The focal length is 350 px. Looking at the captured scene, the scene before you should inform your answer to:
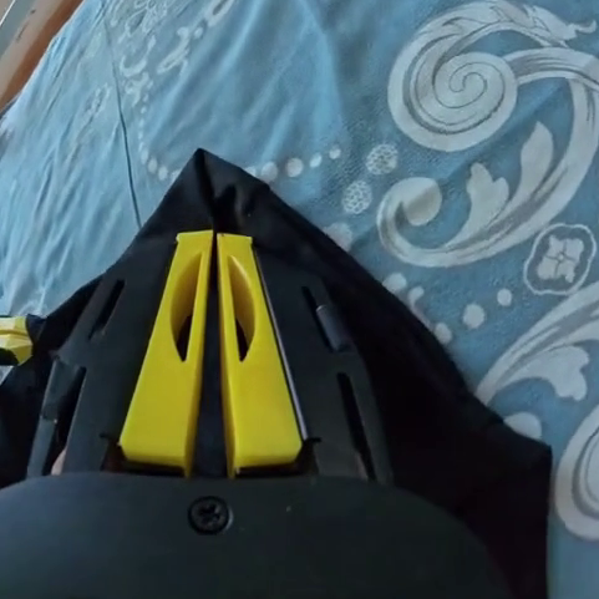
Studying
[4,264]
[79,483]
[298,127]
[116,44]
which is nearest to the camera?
[79,483]

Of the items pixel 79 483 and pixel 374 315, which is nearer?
pixel 79 483

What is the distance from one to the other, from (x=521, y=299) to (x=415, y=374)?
60mm

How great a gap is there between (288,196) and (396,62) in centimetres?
10.4

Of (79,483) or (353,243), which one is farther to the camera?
(353,243)

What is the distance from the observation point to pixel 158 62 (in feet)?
0.890

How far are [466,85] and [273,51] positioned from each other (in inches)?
5.46

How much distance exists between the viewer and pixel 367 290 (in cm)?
17.4

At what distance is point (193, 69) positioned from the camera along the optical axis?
0.814 feet

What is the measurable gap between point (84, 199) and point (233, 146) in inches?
8.19

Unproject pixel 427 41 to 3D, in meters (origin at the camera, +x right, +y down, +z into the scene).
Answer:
(0.083, -0.142, 0.163)

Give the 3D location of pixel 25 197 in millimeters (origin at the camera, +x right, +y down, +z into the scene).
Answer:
(-407, -145, 396)

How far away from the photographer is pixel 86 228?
12.14 inches

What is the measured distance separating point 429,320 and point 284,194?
0.110 meters

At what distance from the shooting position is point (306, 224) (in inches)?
7.46

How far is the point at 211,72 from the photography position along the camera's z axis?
9.37 inches

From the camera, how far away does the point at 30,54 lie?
6.169 ft

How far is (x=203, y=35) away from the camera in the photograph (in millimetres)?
245

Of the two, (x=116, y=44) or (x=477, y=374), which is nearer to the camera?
(x=477, y=374)

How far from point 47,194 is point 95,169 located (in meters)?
0.122

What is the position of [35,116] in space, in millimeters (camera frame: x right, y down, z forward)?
(-439, -306, 418)

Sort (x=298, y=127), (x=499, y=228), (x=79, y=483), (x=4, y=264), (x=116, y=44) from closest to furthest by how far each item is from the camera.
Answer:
1. (x=79, y=483)
2. (x=499, y=228)
3. (x=298, y=127)
4. (x=116, y=44)
5. (x=4, y=264)

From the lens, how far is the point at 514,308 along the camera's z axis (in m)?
0.150
